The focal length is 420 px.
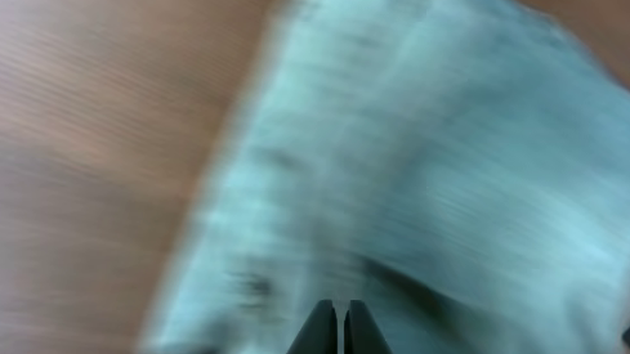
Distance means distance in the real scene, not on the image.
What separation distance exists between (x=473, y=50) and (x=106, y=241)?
0.657 ft

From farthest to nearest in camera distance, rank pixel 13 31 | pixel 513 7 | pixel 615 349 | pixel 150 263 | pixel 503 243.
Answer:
pixel 615 349 → pixel 503 243 → pixel 513 7 → pixel 150 263 → pixel 13 31

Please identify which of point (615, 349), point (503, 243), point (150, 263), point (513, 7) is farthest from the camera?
point (615, 349)

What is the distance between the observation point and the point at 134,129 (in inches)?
7.30

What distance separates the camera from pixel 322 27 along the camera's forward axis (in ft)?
0.636

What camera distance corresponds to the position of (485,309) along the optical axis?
0.810 ft

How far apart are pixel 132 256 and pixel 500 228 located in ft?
0.650

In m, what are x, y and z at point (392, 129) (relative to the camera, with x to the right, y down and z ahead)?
(0.039, -0.024, 0.209)

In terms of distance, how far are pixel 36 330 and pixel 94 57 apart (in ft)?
0.397

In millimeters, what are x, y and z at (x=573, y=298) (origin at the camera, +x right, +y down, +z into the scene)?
(174, 81, 267)

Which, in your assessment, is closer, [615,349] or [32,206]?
[32,206]

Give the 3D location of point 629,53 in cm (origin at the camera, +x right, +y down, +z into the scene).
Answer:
(20.3, -8.0, 25.2)

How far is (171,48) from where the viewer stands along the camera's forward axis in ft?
0.600

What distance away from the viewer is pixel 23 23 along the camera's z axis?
0.167 meters

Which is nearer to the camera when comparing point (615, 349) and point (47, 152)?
point (47, 152)

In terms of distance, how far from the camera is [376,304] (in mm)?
226

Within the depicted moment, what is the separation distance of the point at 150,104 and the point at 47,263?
8.1 cm

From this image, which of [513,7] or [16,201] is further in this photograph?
[513,7]

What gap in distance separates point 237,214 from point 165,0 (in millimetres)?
98

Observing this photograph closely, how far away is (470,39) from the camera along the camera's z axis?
0.212m

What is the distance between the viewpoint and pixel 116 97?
0.593 ft

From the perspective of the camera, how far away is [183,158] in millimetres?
193

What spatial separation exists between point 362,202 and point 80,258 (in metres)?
0.131
